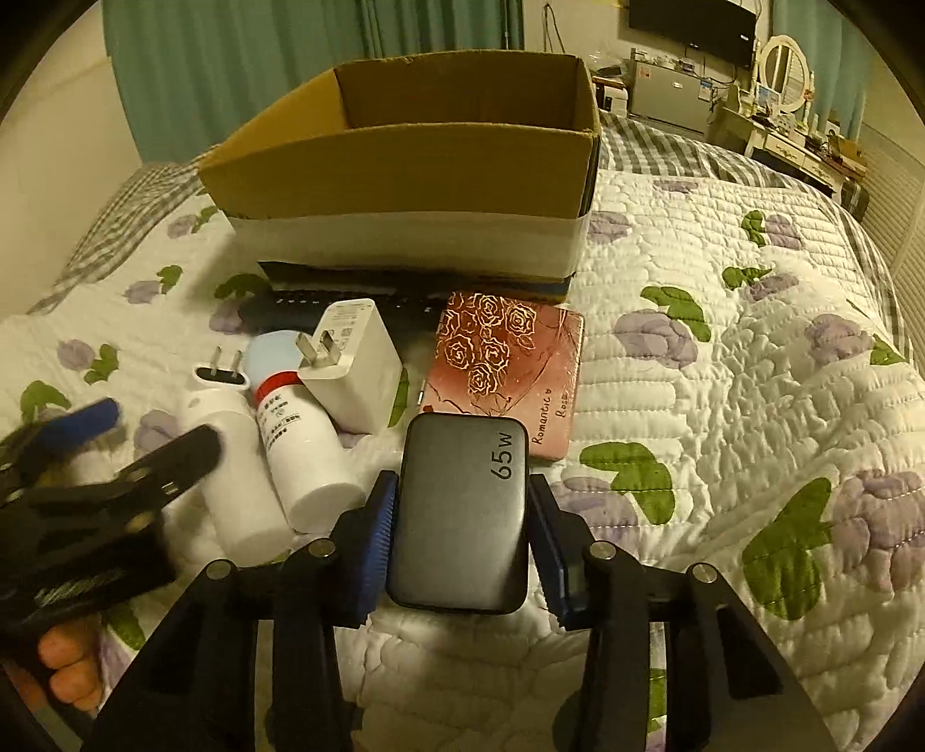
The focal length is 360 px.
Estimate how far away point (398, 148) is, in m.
0.123
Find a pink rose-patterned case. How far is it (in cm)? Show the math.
Location: (509, 370)
Opposite edges: (433, 358), (576, 388)
Apparent span = sqrt((576 - 433)**2 + (388 - 358)**2) = 146 px
Physical span ~ 6.4 cm
Depth = focal length * physical span / apparent span = 360 * 6.4 / 146 = 15.8 cm
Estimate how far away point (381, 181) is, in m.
0.139
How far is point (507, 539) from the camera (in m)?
0.101
